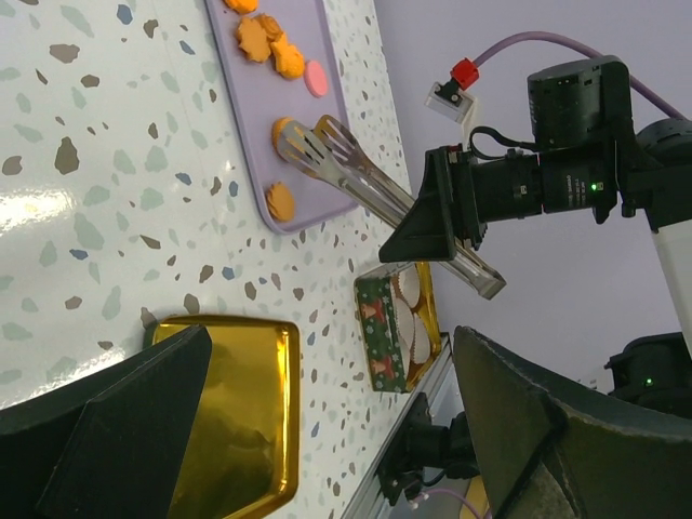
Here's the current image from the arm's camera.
- Please tell me the depth of the orange cookie at pixel column 279, row 130 as seen from the camera. Use cm. Number only.
= 45.3
- Please tell me the depth of the point at column 620, row 420 as seen from the camera. Use cm. Number only.
= 6.8
- Please tell me the depth of the point at column 351, row 67 as seen from the camera. Use cm. Number only.
= 64.6
- Please tell me the depth of the point at column 85, row 458 as seen from the camera. Use cm. Number only.
= 7.7
